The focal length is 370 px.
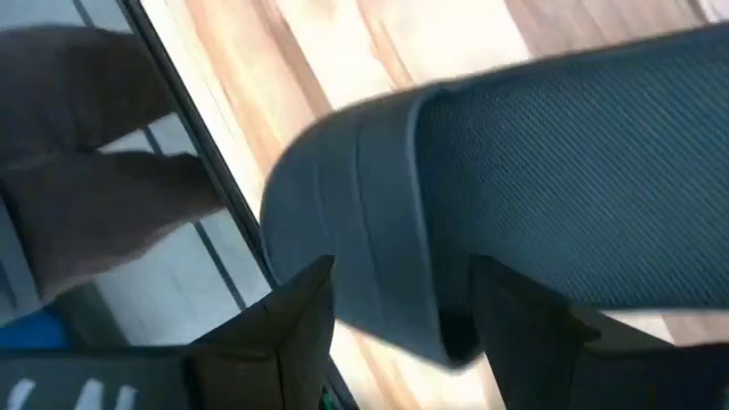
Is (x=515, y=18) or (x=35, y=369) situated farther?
(x=515, y=18)

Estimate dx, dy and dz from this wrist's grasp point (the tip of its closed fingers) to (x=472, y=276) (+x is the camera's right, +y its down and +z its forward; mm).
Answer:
(18, 1, -7)

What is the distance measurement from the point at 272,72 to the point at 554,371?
0.185 m

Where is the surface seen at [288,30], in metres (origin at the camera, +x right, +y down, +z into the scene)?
(-0.040, -0.088, 0.183)

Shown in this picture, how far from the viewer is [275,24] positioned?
7.33 inches

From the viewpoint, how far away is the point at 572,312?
0.227 feet

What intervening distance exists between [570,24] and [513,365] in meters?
0.113

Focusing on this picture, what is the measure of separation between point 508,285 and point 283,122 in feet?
0.510

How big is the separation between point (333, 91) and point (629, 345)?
0.156 meters

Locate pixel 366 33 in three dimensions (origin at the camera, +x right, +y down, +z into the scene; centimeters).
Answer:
(-0.2, -7.7, 16.4)

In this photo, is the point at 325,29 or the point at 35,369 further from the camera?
the point at 325,29

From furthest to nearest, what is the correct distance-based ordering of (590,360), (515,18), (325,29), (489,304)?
(325,29)
(515,18)
(489,304)
(590,360)

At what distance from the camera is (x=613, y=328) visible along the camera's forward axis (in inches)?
2.50

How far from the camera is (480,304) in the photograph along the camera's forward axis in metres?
0.096

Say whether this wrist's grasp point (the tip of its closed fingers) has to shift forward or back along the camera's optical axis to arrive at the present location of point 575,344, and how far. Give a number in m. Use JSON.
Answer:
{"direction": "back", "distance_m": 0.050}

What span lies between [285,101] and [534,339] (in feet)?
0.551

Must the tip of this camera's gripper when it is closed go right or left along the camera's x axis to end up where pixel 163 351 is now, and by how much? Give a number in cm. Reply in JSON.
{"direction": "left", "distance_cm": 3.1}

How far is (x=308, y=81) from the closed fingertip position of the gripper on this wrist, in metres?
0.119

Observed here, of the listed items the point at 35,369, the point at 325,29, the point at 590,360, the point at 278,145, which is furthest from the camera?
the point at 278,145

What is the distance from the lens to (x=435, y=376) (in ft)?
0.684

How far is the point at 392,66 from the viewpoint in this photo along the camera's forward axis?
162mm

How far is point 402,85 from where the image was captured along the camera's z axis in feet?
0.533

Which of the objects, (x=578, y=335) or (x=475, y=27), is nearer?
(x=578, y=335)

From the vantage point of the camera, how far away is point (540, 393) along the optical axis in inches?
2.73

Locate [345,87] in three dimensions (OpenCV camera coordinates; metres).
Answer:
(-0.012, -0.057, 0.176)

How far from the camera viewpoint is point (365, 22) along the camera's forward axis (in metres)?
0.162
